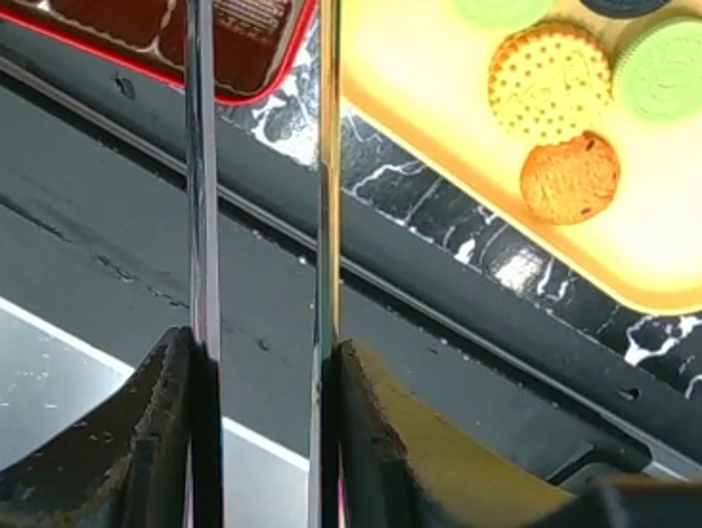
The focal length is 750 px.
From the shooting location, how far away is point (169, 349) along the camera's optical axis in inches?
5.06

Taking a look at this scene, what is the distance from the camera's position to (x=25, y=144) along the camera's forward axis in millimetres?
348

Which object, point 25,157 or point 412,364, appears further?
point 412,364

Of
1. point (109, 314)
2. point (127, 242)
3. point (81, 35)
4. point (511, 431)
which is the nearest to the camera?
point (81, 35)

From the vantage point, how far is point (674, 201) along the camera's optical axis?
1.110ft

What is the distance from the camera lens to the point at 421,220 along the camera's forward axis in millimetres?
357

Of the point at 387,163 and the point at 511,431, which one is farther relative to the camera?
the point at 511,431

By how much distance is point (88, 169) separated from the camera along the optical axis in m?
0.353

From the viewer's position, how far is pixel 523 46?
0.295 metres

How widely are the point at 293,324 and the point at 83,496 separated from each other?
0.324m

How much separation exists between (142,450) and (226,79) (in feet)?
0.691

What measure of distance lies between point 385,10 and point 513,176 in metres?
0.093

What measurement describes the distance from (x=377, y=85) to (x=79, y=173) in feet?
0.495

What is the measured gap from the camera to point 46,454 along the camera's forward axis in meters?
0.083

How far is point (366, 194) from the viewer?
35.1 cm

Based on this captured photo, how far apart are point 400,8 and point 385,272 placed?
13.9 cm

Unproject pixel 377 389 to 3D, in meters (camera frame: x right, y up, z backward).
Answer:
(0.004, -0.018, -0.111)

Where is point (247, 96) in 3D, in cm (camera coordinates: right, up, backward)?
(-3.8, 6.1, -27.0)

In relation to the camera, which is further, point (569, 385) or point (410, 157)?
point (569, 385)

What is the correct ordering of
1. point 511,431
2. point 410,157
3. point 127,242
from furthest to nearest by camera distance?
point 511,431, point 127,242, point 410,157

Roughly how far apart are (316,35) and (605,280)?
0.561ft

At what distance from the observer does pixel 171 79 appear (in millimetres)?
266

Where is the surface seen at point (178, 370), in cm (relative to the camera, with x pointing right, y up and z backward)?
(-2.8, -1.7, -11.8)
